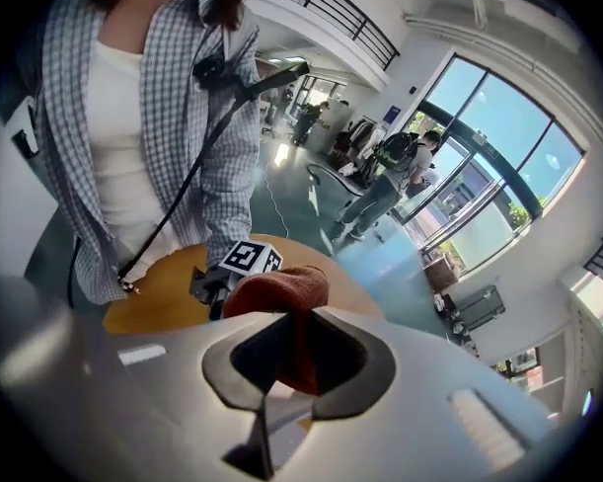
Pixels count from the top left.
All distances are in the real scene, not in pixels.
The segment joining the point at (299, 229) and the point at (245, 224) has a length of 1.45 metres.
The segment joining the point at (414, 267) and the point at (283, 177) has a length of 2.83 metres.
The segment joining the point at (288, 190) and the point at (403, 116) has a length of 3.10 metres.
The camera's distance to the point at (283, 177) comes out to 2.25 metres.
From the lens, the point at (183, 273) is about 0.37 metres away.
Looking at the point at (245, 224) and the point at (414, 267), the camera sits closer to the point at (245, 224).
Of the pair the point at (299, 229) and the point at (403, 116), the one farther out is the point at (403, 116).
